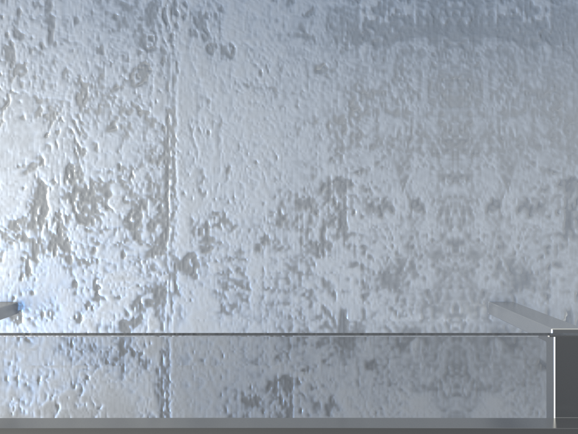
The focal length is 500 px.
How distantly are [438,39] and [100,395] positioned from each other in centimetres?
56

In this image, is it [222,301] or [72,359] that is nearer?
[72,359]

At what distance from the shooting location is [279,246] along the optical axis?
0.64 meters

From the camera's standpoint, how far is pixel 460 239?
0.64 meters

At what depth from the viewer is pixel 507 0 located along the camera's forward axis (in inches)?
25.1

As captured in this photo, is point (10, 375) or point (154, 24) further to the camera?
point (154, 24)

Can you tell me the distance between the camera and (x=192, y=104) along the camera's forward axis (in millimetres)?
637

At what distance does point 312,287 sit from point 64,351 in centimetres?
30

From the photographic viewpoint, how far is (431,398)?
17.6 inches

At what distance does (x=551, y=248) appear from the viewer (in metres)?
0.64

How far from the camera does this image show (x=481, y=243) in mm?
637

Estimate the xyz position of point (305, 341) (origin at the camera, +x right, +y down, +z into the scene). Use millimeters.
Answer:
(15, 111, 447)

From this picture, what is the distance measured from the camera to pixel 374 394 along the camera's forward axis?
447 mm

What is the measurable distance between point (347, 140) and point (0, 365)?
0.45 meters

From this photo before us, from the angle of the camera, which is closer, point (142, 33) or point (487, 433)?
point (487, 433)

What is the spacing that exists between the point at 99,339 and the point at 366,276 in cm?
33

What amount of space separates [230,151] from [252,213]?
0.08 metres

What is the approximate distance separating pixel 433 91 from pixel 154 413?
0.49 m

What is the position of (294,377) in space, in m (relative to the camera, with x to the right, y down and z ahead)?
(0.00, 0.14, 0.45)

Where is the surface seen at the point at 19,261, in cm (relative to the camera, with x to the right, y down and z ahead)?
(-34, 6, 64)

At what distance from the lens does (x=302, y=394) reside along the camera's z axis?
0.45 meters
